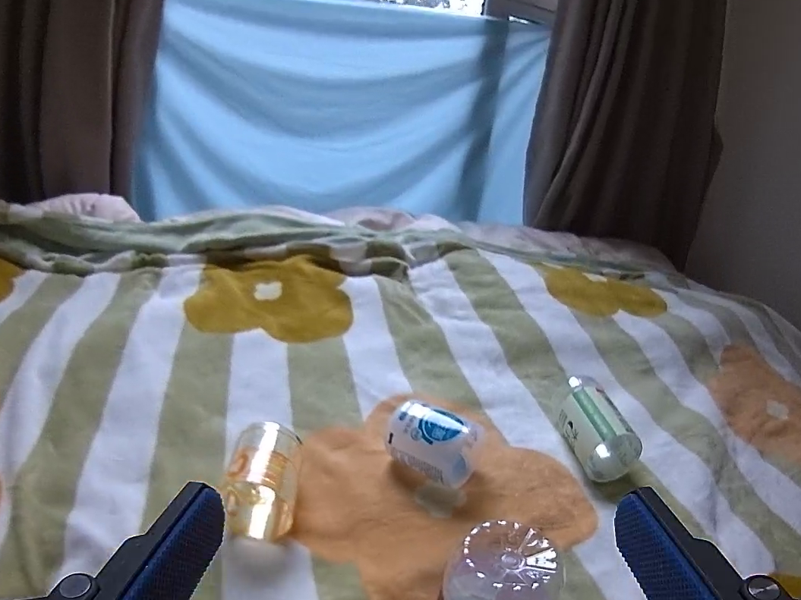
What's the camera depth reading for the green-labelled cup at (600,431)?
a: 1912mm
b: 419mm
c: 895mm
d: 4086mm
b
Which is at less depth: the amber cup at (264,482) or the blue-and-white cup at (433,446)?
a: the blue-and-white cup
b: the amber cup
b
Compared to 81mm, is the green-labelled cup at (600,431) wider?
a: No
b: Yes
a
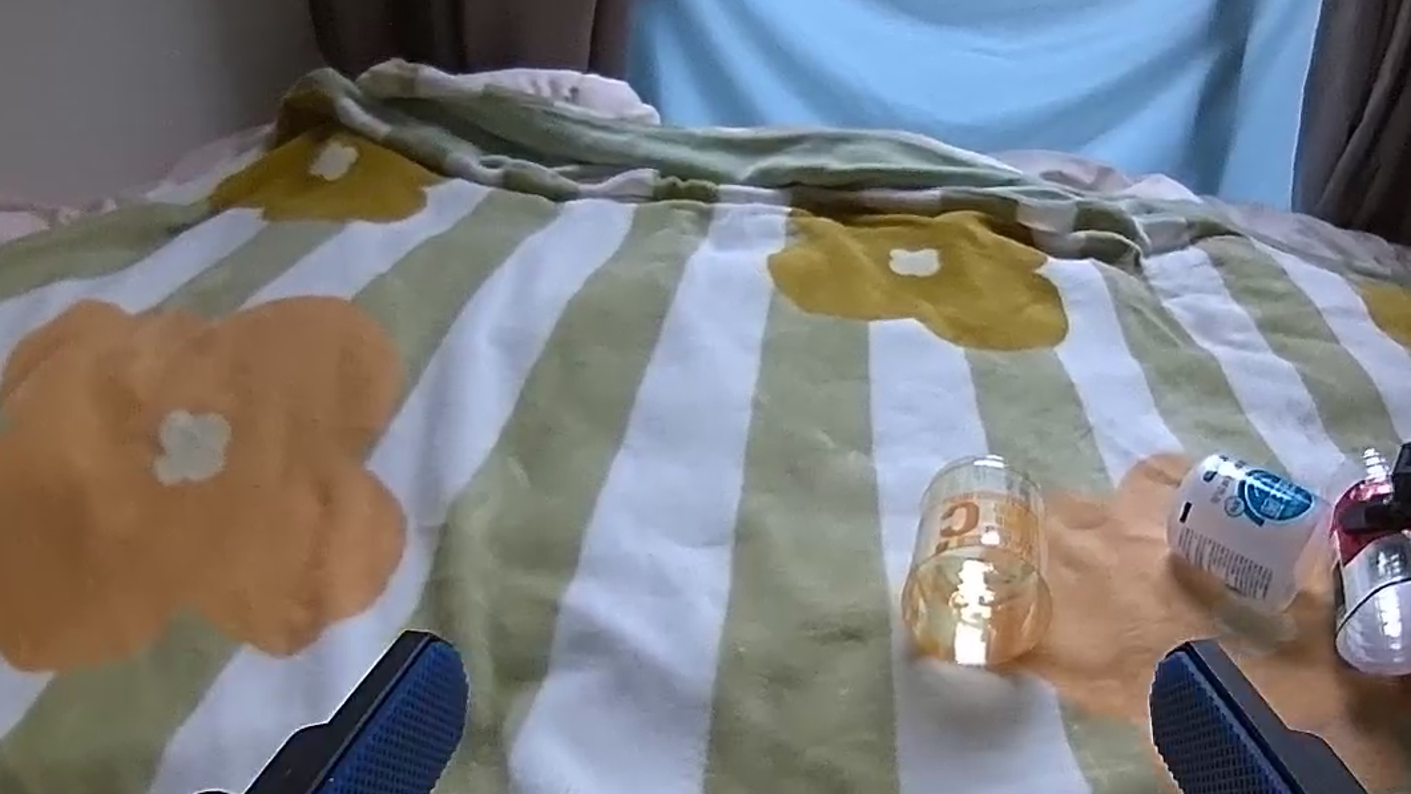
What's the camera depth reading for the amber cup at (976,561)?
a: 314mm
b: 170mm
a
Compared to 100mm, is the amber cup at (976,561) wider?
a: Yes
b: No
b
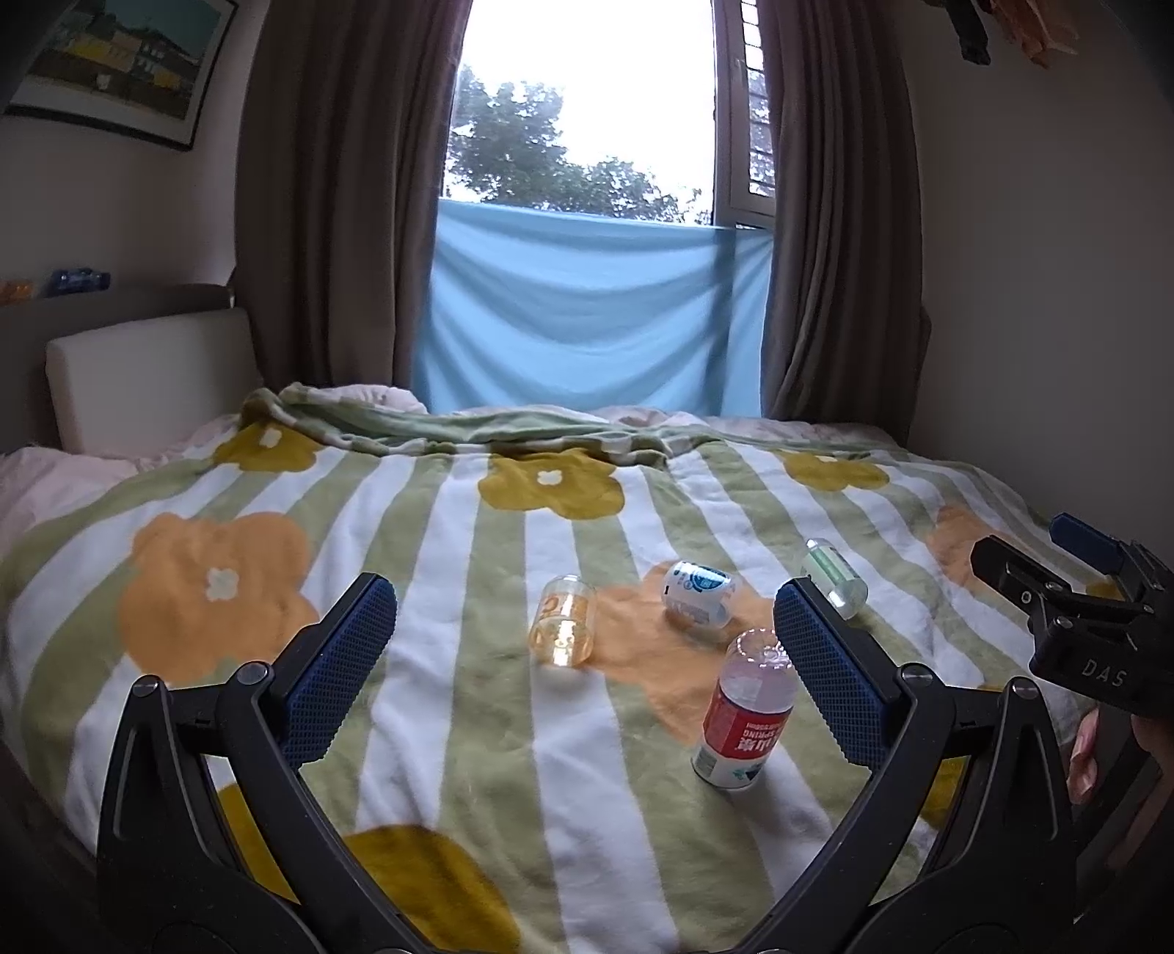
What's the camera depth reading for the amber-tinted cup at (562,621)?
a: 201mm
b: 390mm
b
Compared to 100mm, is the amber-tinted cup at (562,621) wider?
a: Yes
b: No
b
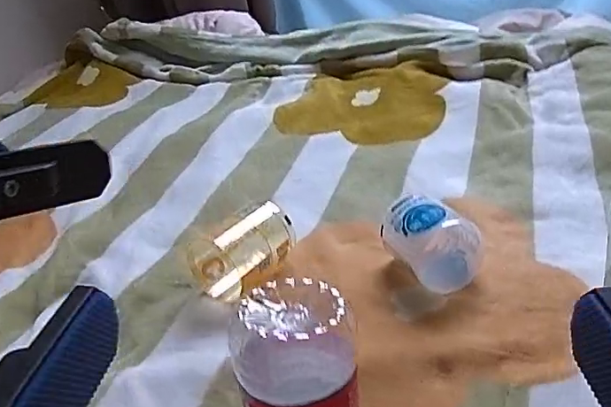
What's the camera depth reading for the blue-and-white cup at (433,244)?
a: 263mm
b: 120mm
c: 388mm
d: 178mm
c
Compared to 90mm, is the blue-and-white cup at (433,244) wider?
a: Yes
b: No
b
